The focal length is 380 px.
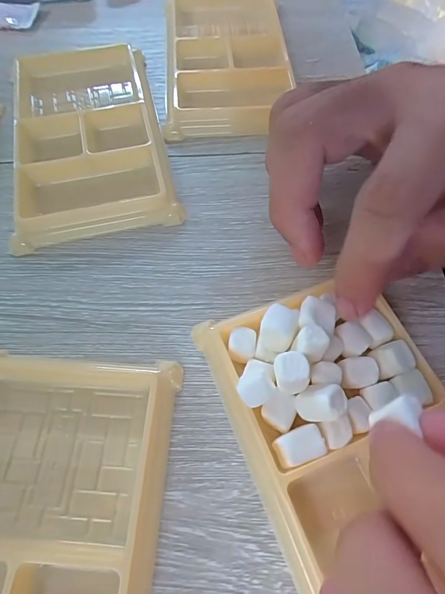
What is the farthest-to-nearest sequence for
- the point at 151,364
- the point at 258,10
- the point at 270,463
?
the point at 258,10, the point at 151,364, the point at 270,463

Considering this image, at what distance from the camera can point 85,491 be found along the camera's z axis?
130 mm

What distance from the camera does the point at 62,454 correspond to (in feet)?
0.444

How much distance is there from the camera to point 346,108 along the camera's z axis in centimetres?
12.1

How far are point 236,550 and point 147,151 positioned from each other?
0.572 ft

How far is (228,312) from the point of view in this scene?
0.161 meters

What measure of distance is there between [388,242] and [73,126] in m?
0.176

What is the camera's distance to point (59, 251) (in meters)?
0.175

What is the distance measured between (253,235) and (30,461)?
0.128 meters

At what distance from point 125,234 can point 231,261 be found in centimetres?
5.2

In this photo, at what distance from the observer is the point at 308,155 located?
0.396 ft

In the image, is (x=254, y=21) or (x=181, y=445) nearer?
(x=181, y=445)

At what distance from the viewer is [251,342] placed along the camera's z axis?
14.2 cm

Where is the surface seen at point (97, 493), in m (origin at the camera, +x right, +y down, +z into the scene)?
(-0.043, 0.068, 0.130)

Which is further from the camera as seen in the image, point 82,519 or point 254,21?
point 254,21

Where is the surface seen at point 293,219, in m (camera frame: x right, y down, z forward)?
(0.025, -0.027, 0.131)

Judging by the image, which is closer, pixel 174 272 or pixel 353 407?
pixel 353 407

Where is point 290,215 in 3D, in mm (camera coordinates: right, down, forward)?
(24, -29, 131)

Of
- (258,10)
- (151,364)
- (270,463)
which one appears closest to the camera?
(270,463)

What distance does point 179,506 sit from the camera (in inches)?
5.06

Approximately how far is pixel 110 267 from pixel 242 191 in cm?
7.5

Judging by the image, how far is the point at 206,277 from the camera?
0.168 metres

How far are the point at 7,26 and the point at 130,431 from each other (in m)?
0.287
